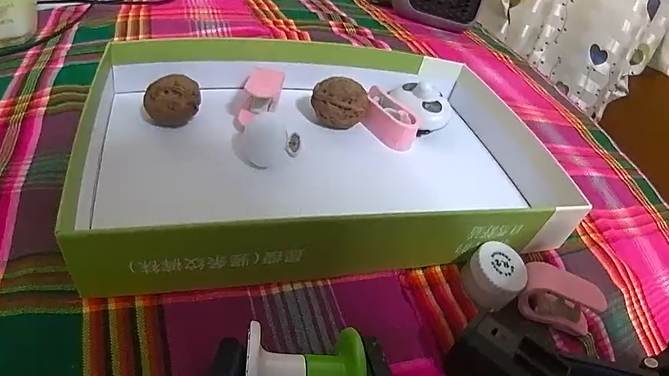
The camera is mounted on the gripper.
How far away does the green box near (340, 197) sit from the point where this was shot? 19.2 cm
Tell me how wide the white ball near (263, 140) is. 2.3 cm
